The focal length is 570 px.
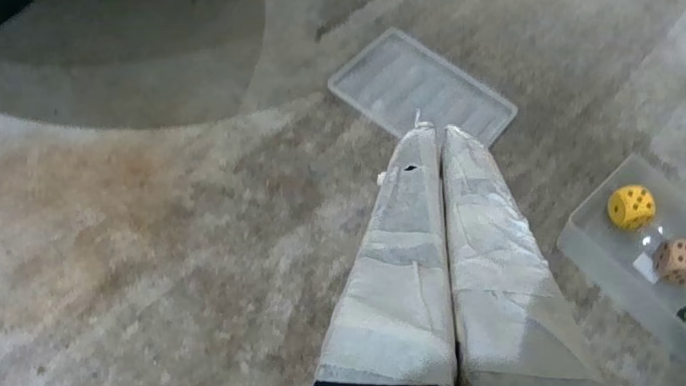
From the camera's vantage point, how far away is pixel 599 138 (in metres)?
0.919

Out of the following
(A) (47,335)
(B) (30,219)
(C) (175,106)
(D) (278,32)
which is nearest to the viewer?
(A) (47,335)

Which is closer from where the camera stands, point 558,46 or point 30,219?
point 30,219

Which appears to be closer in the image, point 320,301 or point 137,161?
point 320,301

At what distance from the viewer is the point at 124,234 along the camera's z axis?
77.9 centimetres

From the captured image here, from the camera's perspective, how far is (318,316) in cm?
73.9

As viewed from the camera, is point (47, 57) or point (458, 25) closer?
point (47, 57)

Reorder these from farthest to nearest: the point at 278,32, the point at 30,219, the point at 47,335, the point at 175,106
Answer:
the point at 278,32 → the point at 175,106 → the point at 30,219 → the point at 47,335

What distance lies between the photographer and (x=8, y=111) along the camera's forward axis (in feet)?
2.839

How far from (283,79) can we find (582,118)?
514mm

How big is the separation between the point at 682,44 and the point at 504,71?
403 mm

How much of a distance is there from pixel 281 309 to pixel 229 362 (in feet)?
0.288

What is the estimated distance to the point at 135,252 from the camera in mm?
767

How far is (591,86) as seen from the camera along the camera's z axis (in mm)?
979

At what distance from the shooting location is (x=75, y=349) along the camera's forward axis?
0.701 meters

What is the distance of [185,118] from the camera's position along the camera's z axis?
2.888 ft

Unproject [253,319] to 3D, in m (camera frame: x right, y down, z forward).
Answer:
(-0.113, 0.161, 0.732)

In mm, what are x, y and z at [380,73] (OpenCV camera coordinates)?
(65, -203, 952)

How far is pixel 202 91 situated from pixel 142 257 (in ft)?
0.952

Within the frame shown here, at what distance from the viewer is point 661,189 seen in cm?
80.3

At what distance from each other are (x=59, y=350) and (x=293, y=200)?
34.1cm

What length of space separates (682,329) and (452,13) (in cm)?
66.6

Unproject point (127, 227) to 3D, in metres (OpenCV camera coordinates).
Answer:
(-0.289, 0.047, 0.783)
